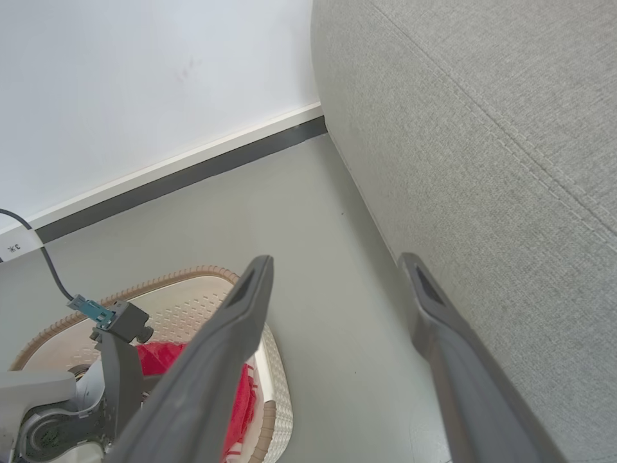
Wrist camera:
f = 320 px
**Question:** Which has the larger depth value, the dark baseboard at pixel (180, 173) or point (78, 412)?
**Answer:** dark baseboard at pixel (180, 173)

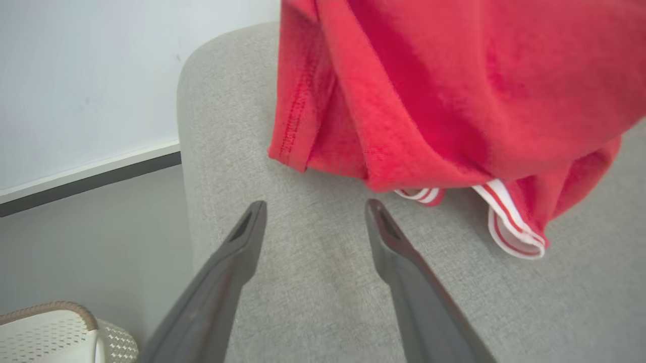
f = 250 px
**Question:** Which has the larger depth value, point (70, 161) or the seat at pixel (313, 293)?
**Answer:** point (70, 161)

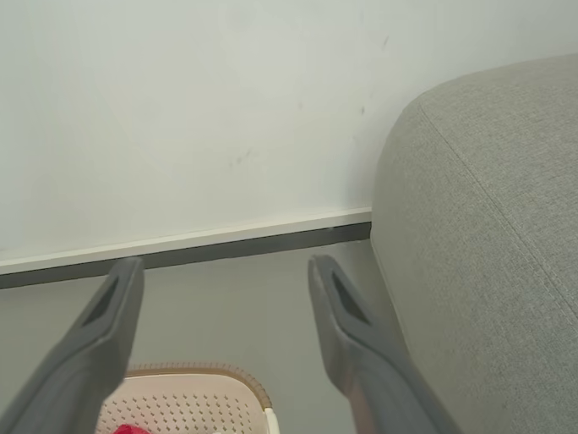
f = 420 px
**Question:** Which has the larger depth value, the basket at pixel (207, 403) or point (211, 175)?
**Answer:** point (211, 175)

